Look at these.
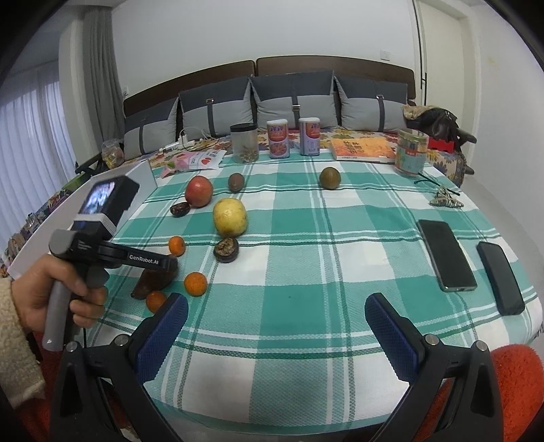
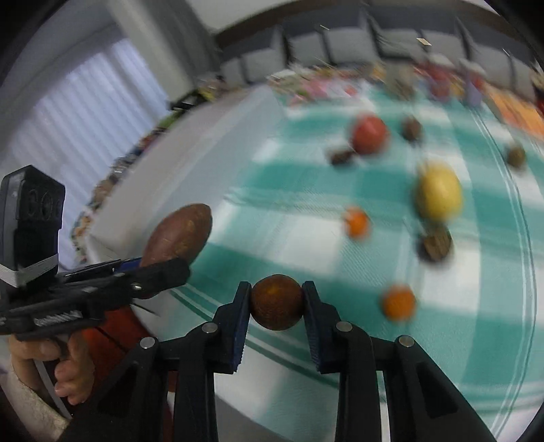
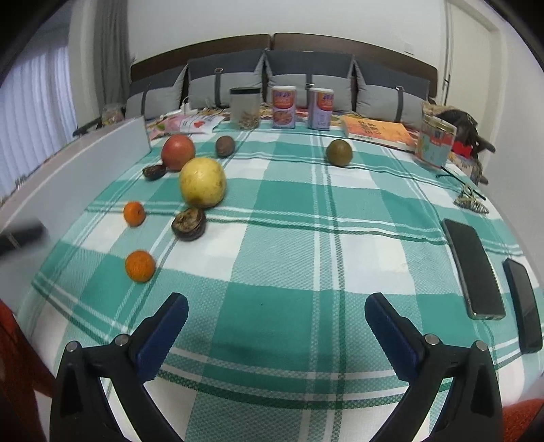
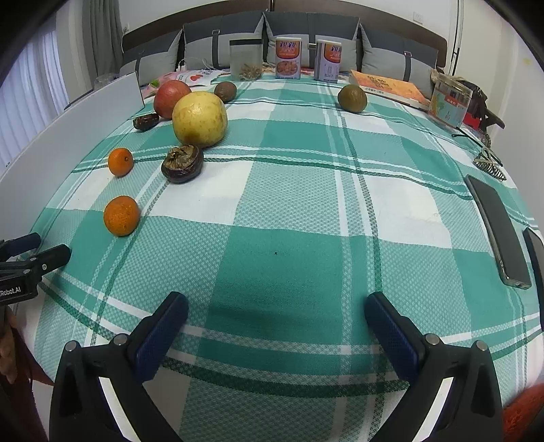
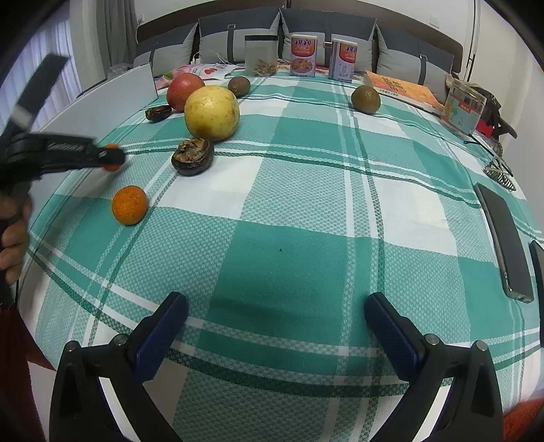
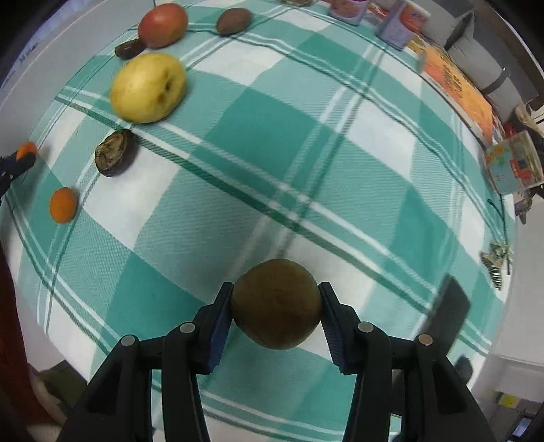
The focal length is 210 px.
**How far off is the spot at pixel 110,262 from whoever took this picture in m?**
~0.127 metres.

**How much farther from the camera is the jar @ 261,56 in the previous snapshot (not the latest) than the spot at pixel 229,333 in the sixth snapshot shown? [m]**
0.237 metres.

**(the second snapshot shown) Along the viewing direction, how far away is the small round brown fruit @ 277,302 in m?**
~0.094 metres.

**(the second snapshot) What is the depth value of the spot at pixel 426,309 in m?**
~0.145 metres.

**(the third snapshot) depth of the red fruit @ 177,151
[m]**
~0.305 metres.

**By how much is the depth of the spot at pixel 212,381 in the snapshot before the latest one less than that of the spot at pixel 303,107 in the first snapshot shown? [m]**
1.107 metres.

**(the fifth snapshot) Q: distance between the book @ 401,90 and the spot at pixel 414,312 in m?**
~0.525 metres.

